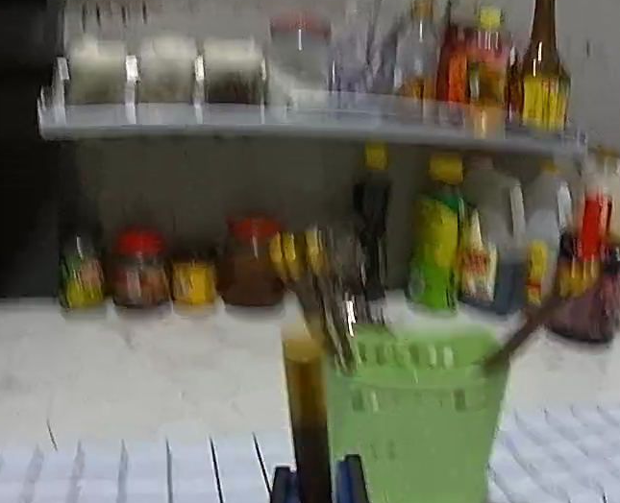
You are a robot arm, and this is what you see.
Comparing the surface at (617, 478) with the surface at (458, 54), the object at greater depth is the surface at (458, 54).
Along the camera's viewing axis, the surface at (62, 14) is 77 cm out.
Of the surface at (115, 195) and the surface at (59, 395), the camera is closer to the surface at (59, 395).
